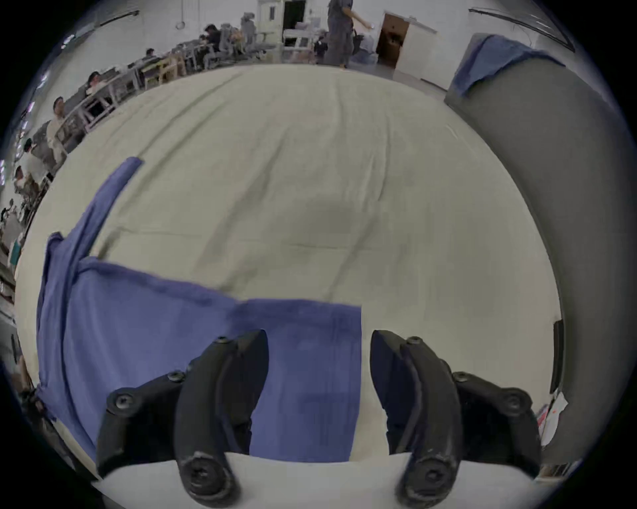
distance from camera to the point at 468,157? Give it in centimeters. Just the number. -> 30.7
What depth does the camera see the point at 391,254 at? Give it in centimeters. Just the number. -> 17.1
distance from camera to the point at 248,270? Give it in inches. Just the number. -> 5.9
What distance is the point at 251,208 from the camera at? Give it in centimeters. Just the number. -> 17.5
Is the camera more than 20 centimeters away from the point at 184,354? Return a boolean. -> False
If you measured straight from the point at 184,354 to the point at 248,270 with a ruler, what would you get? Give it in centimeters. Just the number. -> 9.0
